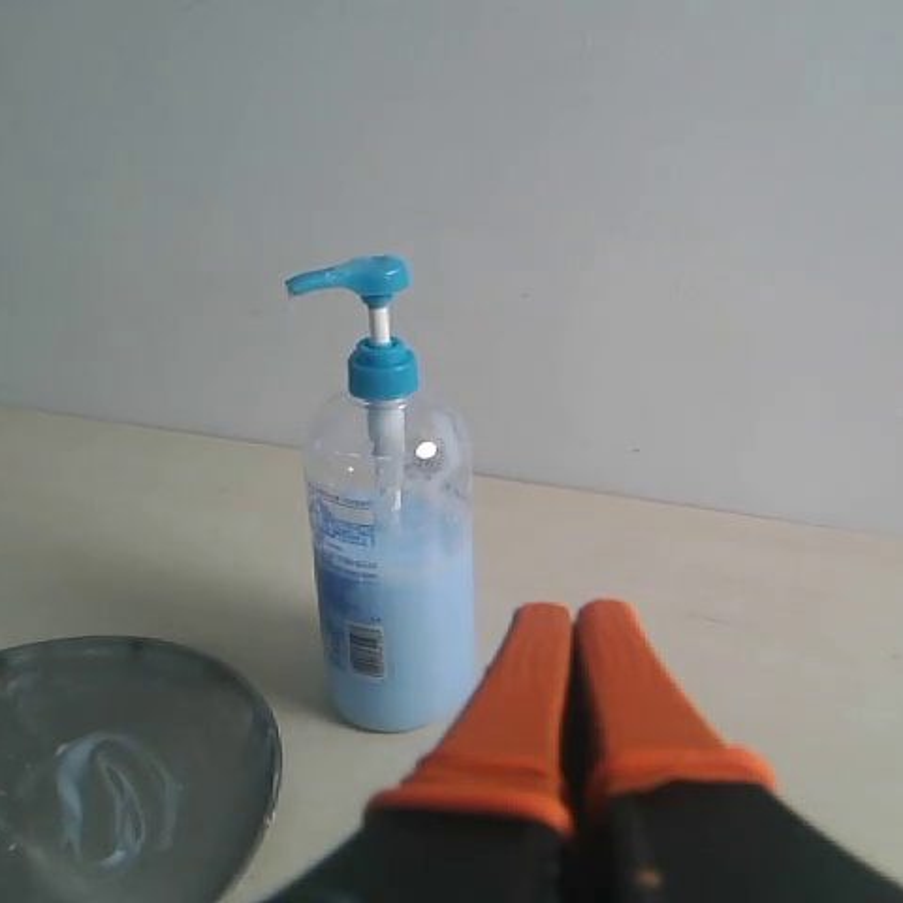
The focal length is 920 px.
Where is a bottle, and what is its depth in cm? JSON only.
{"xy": [386, 452], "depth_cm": 46.7}
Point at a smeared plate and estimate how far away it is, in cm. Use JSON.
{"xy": [123, 753], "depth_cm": 50.2}
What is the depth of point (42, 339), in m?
0.859
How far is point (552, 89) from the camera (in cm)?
63.4
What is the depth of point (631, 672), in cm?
9.6
